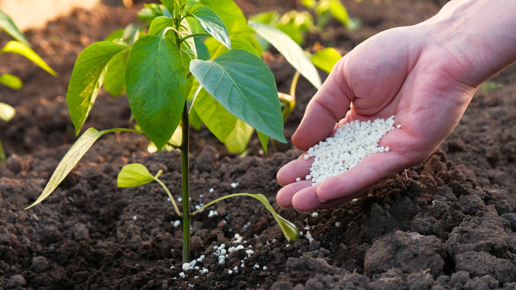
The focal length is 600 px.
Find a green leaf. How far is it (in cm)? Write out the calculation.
Position in the image: (156, 86)
Edge pixels: (152, 35), (159, 150)
Size in pixels = √((159 - 152)² + (150 - 35)²) = 115 px
Physical size ≈ 7.2 cm
Distance = focal length × physical size / size in pixels = 600 × 7.2 / 115 = 37.6 cm
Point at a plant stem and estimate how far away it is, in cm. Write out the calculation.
Position in the image: (185, 186)
Edge pixels: (185, 102), (185, 262)
Size in pixels = 262 - 102 = 160 px
Physical size ≈ 11.8 cm
Distance = focal length × physical size / size in pixels = 600 × 11.8 / 160 = 44.2 cm
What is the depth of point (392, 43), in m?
0.476
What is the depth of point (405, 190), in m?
0.464
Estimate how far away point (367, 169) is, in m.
0.437
